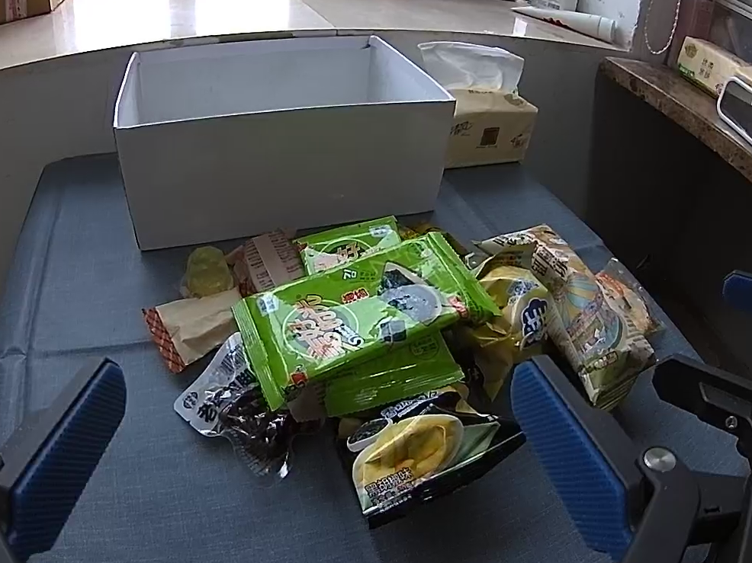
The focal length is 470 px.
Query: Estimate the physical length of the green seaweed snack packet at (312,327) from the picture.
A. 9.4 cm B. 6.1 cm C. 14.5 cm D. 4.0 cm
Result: C
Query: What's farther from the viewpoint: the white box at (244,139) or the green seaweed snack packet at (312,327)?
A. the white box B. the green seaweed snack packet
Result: A
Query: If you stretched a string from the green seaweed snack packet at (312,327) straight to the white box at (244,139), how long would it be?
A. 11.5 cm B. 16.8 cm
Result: B
